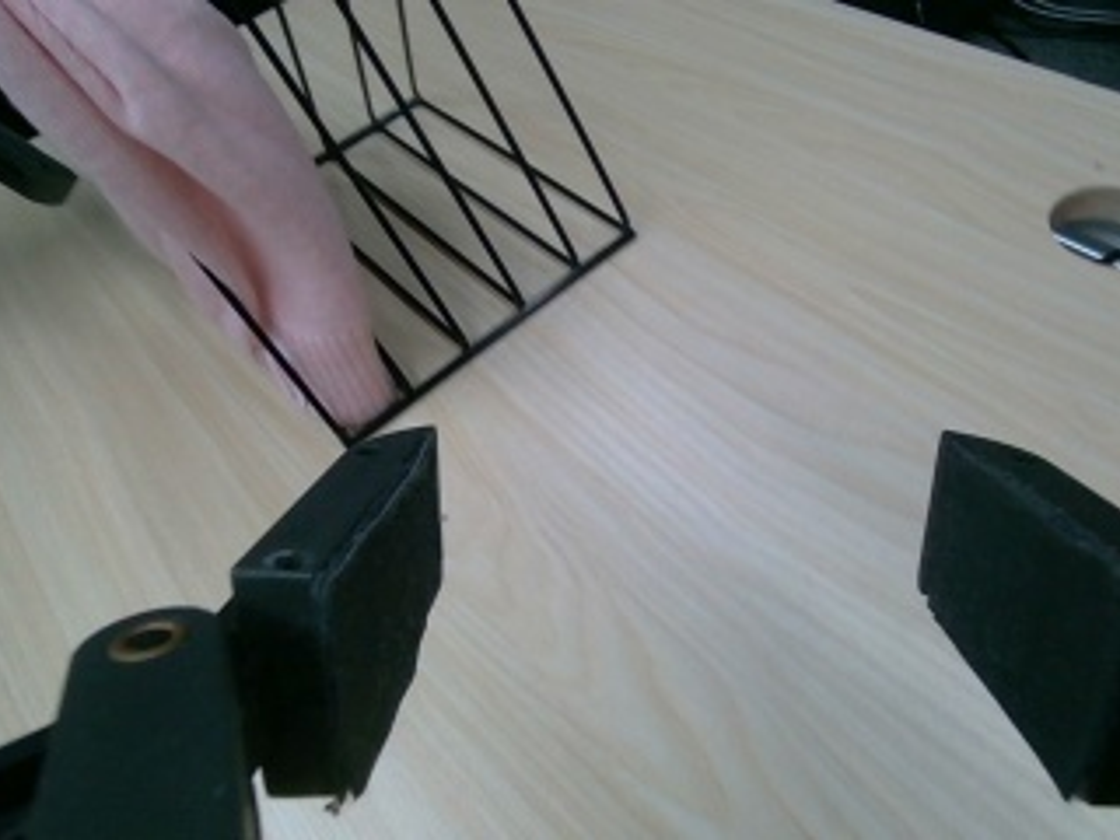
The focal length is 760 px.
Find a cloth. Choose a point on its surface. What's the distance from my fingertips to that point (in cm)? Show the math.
Where the fingertips would meet: pixel (667, 464), depth ≈ 11.2 cm
Cloth: pixel (243, 194), depth ≈ 24.1 cm
Ahead = object depth - fingertip depth = 24.1 - 11.2 = 12.9 cm
Right of the fingertips ≈ -12.5 cm
Down from the fingertips ≈ -7.8 cm
Total distance = √(ahead² + right² + down²) = √(12.9² + (-12.5)² + (-7.8)²) = 19.6 cm
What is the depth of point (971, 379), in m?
0.286
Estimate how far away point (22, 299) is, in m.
0.403
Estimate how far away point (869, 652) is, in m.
0.236
